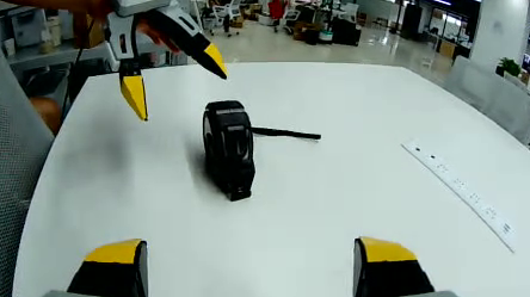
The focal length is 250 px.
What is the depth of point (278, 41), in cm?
403.7
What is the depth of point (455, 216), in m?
0.26
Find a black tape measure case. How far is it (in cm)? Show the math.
Position in the image: (228, 137)
Opposite edges: (224, 102), (234, 199)
Apparent size = sqrt((234 - 224)^2 + (199 - 102)^2) = 98 px
True size ≈ 10.8 cm
Distance from the camera = focal length * true size / apparent size = 250 * 10.8 / 98 = 27.6 cm
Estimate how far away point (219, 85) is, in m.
0.54
